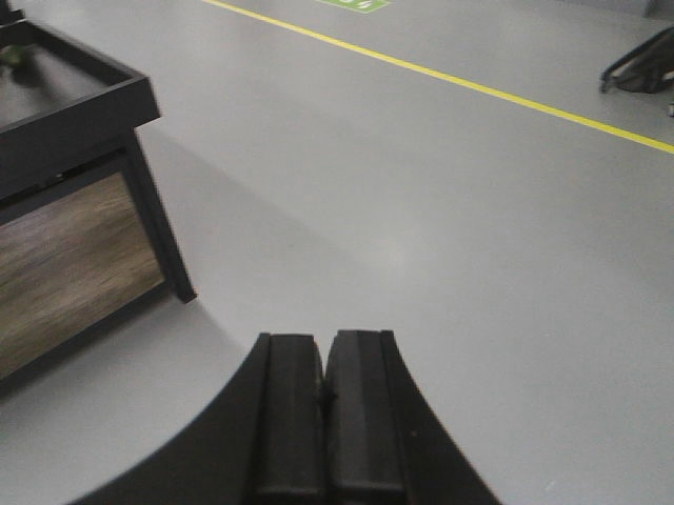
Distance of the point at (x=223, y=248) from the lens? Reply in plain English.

It's 1.76 m away.

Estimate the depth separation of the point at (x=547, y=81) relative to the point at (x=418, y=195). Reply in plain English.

Approximately 0.65 m.

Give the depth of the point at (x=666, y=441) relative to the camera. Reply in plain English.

That's 1.18 m.

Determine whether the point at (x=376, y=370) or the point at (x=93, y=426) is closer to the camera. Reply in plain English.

It looks like the point at (x=376, y=370) is nearer.

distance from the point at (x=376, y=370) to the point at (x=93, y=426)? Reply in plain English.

About 1.38 m.

